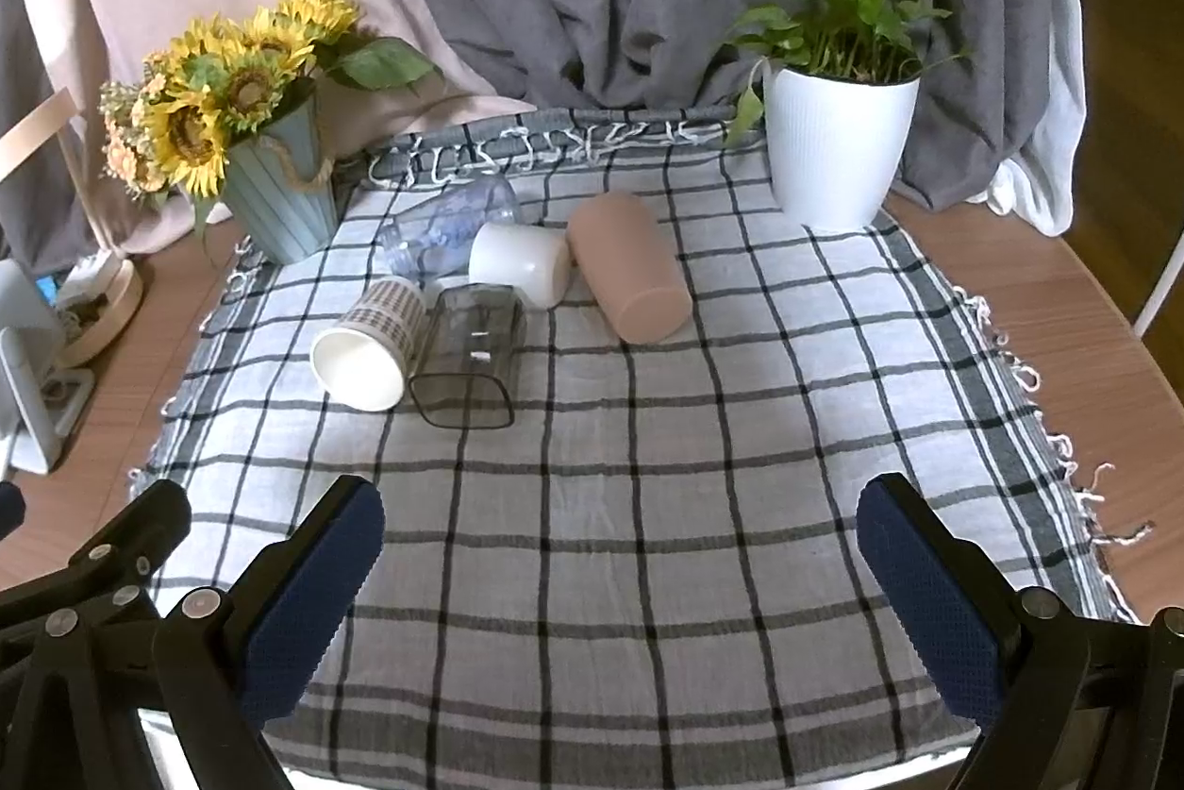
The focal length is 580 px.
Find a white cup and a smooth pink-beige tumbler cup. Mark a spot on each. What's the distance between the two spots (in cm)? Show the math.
White cup: pixel (528, 258), depth ≈ 44.0 cm
Smooth pink-beige tumbler cup: pixel (628, 262), depth ≈ 42.4 cm
Offset in the image plane ≈ 7.6 cm
Depth offset = 44.0 − 42.4 = 1.6 cm
Straight-line distance = √(offset in the image plane² + depth offset²) = √(7.6² + 1.6²) = 7.8 cm
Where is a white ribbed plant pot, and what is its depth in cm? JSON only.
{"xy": [833, 134], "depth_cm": 44.6}
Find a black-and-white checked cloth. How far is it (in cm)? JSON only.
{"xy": [618, 598], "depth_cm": 30.0}
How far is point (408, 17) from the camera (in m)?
0.57
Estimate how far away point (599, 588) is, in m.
0.31
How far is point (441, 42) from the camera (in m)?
0.63
